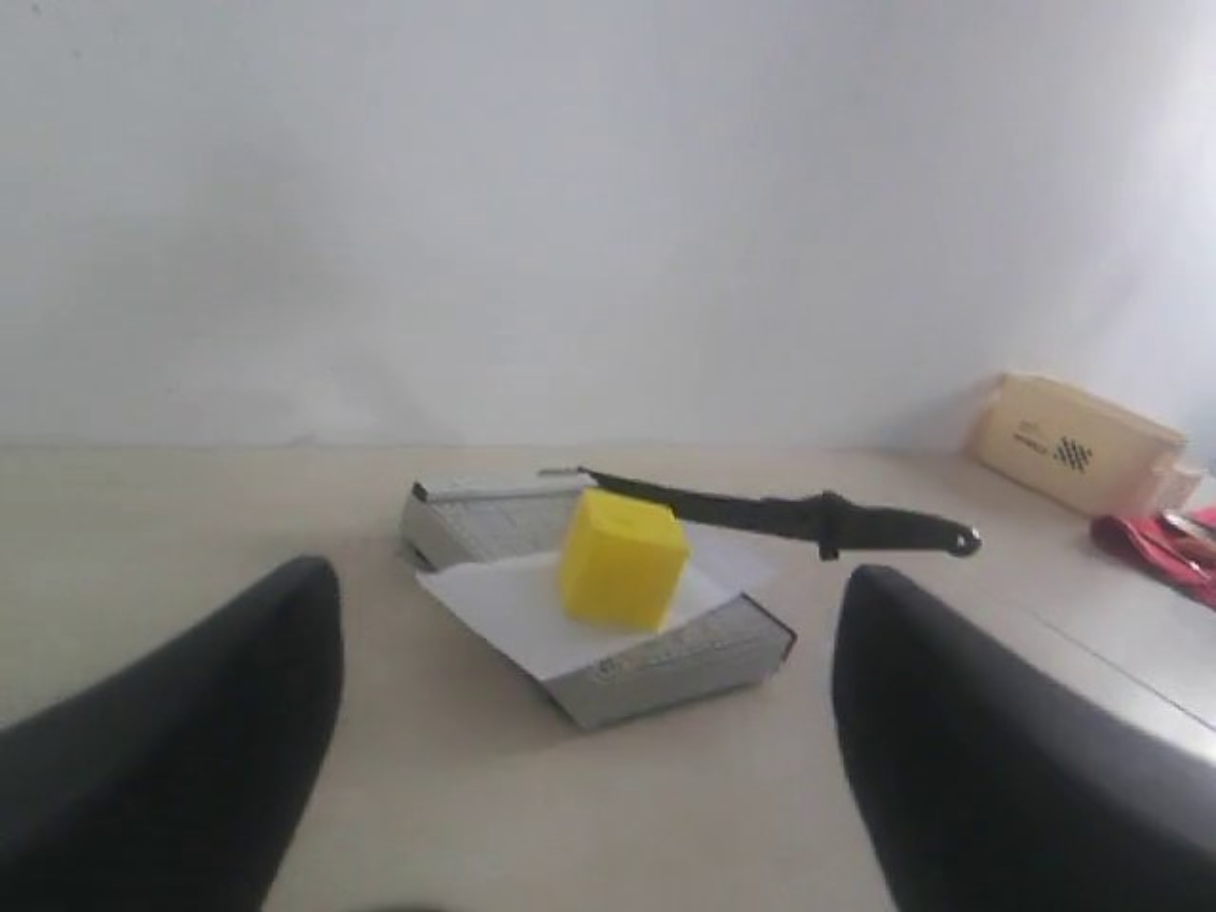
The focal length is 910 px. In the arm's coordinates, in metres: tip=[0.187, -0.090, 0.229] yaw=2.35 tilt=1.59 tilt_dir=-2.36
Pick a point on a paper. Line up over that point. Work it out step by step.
Paper: at (508, 599)
Going straight down, the gripper lands: below the picture
Offset right in the picture ≈ 0.022 m
Offset up in the picture ≈ 0.377 m
Picture right, in the arm's axes = (cos(yaw), sin(yaw)) = (cos(2.35), sin(2.35)) = (-0.703, 0.711)
Picture up, in the arm's axes = (-sin(yaw), cos(yaw)) = (-0.711, -0.703)
Move = offset right × picture right + offset up × picture up = 0.022 × (-0.703, 0.711) + 0.377 × (-0.711, -0.703) = (-0.284, -0.249) m
Goal = tip + move = (0.187, -0.090) + (-0.284, -0.249) = (-0.097, -0.339) m
Distance to move = √((-0.284)² + (-0.249)²) = 0.378 m
Already lined up (within 0.02 m)? 0.378 ≥ 0.02, so no
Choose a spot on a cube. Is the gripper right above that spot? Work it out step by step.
Cube: at (627, 546)
Going straight down, the gripper lands: below the picture
Offset right in the picture ≈ 0.080 m
Offset up in the picture ≈ 0.380 m
Picture right, in the arm's axes = (cos(yaw), sin(yaw)) = (cos(2.35), sin(2.35)) = (-0.703, 0.711)
Picture up, in the arm's axes = (-sin(yaw), cos(yaw)) = (-0.711, -0.703)
Move = offset right × picture right + offset up × picture up = 0.080 × (-0.703, 0.711) + 0.380 × (-0.711, -0.703) = (-0.326, -0.210) m
Goal = tip + move = (0.187, -0.090) + (-0.326, -0.210) = (-0.139, -0.300) m
Distance to move = √((-0.326)² + (-0.210)²) = 0.388 m
Lined up (within 0.02 m)? 0.388 ≥ 0.02, so no
